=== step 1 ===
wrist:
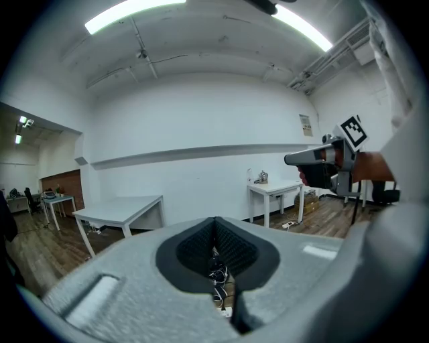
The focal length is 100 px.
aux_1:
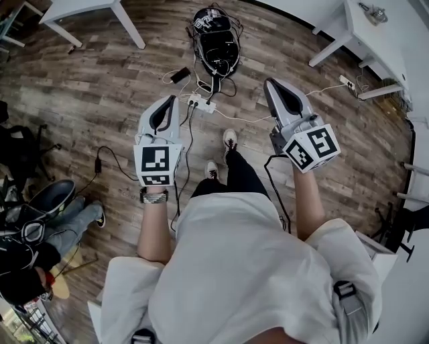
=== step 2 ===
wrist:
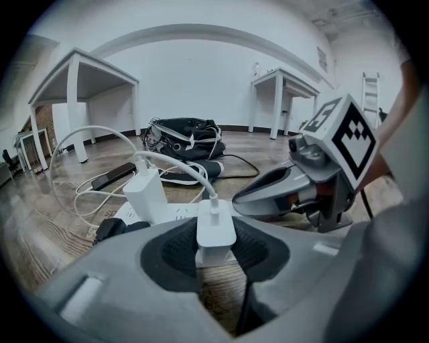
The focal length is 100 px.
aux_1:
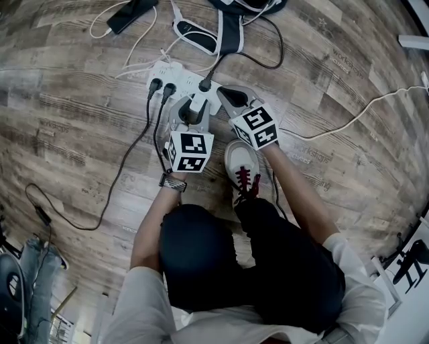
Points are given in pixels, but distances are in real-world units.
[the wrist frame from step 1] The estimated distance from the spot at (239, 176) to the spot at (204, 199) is 0.76 meters.
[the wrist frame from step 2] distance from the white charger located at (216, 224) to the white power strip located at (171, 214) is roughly 0.09 meters
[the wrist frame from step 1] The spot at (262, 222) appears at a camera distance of 1.70 meters.
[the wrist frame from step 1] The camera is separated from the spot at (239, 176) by 1.80 meters.
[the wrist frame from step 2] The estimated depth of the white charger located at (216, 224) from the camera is 0.08 meters.
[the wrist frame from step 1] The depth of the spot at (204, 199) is 1.73 meters.
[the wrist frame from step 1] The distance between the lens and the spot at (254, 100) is 1.71 meters.
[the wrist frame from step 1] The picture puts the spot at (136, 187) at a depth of 1.60 meters.
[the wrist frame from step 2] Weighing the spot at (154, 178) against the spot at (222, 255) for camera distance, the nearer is the spot at (222, 255).
